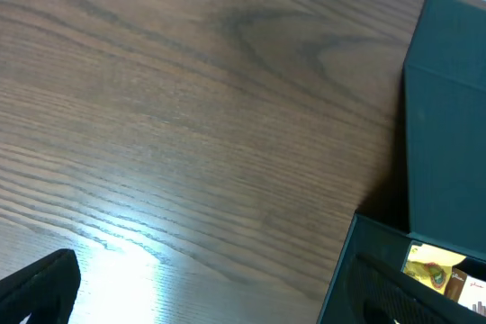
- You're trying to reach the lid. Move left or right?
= right
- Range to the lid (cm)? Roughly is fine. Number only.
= 30
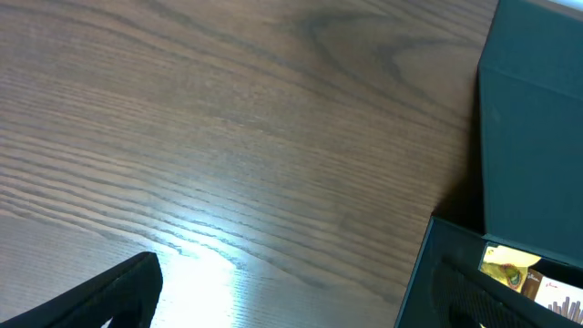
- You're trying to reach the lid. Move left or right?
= right
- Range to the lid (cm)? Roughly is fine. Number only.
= 31
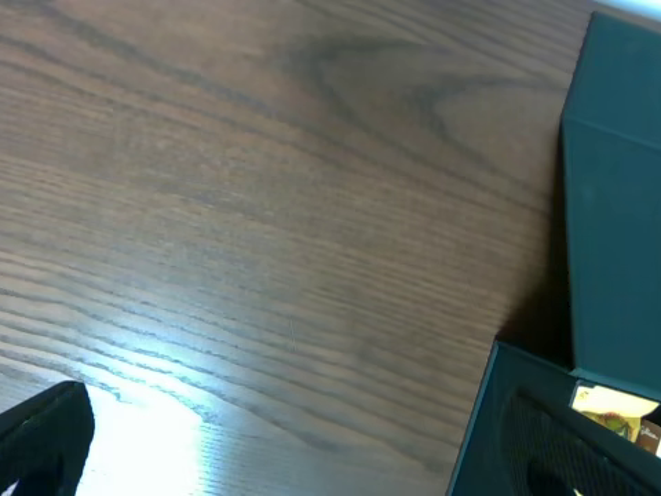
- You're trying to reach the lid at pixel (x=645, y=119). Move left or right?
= right
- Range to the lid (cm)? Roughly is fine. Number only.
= 32
